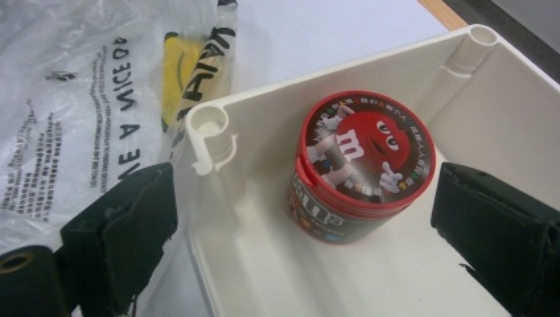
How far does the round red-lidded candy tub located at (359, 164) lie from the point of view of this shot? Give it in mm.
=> About 126 mm.
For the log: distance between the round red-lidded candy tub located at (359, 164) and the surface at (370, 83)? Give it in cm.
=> About 6.6 cm.
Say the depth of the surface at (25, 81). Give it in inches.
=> About 8.0 in.
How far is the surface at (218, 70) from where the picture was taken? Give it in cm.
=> About 18.8 cm.
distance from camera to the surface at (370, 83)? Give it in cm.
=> About 17.0 cm.
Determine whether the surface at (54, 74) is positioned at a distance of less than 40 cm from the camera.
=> Yes.
